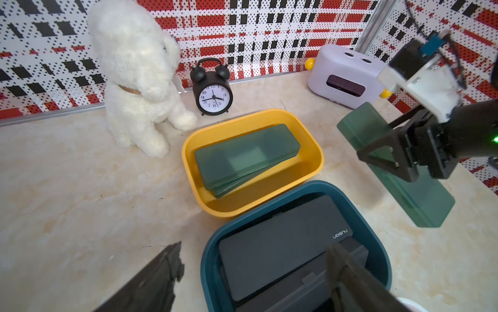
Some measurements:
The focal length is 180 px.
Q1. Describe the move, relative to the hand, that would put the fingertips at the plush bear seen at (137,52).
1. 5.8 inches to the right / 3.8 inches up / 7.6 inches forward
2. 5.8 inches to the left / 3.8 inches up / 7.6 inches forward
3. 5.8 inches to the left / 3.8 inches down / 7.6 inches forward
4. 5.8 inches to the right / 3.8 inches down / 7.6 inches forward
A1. 2. 5.8 inches to the left / 3.8 inches up / 7.6 inches forward

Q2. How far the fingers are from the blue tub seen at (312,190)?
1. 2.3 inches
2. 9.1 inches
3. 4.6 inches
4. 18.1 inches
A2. 2. 9.1 inches

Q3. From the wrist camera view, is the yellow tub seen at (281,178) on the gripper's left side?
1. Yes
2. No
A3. 2. No

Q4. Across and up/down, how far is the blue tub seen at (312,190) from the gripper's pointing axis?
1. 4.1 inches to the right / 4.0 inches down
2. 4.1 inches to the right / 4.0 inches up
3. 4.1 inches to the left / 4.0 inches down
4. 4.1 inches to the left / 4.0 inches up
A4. 1. 4.1 inches to the right / 4.0 inches down

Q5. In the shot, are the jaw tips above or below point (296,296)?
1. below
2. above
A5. 2. above

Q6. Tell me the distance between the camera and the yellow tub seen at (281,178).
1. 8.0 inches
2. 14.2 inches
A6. 2. 14.2 inches

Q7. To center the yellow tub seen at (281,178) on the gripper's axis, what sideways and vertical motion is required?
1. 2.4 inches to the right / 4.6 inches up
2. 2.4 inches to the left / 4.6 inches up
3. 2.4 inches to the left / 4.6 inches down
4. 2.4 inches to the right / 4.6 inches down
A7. 4. 2.4 inches to the right / 4.6 inches down

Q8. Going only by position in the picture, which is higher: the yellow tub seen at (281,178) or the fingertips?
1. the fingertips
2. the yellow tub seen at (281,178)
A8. 2. the yellow tub seen at (281,178)

